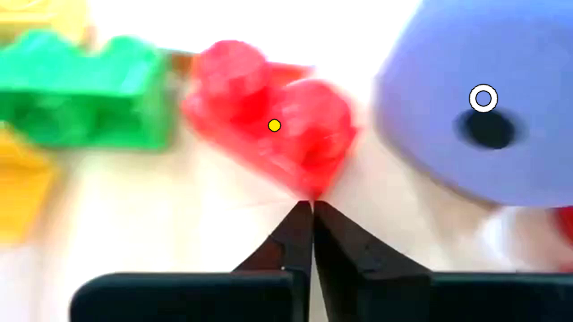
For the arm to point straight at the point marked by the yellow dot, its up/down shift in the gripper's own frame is 3.3 cm up.
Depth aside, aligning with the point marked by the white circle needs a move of 4.8 cm to the right and 4.4 cm up.
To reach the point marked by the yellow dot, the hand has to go left.
